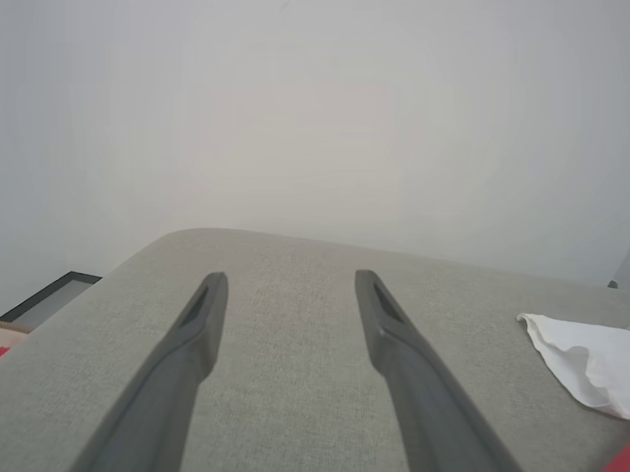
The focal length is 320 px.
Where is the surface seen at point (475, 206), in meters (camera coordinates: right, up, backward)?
(0.311, 0.058, -0.649)

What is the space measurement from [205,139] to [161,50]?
180 mm

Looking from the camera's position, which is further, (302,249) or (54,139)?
(54,139)

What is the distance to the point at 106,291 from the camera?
352mm

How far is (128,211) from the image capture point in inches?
29.36

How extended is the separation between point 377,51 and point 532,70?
0.854 feet

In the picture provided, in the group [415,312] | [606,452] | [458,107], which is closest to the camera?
[606,452]

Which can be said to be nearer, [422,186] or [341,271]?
[341,271]

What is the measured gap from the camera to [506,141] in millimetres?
591

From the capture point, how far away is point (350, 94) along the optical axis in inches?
22.90

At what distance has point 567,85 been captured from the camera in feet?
1.794

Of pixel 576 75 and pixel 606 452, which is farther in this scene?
pixel 576 75

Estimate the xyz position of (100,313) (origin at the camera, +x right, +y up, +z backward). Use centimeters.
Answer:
(-22.0, -8.0, -31.9)

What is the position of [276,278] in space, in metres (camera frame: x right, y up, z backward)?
(-0.046, -0.050, -0.379)

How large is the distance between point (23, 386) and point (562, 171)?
31.84 inches

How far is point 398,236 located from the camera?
68.2 cm

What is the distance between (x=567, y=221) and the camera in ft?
2.106

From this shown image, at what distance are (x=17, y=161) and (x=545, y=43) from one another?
112.0 centimetres

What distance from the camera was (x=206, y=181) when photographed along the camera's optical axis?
68.8 cm

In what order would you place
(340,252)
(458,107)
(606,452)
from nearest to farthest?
1. (606,452)
2. (340,252)
3. (458,107)

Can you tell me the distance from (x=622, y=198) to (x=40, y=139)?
47.79 inches

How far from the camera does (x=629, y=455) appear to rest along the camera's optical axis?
20.2cm

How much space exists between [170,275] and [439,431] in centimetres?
37.6
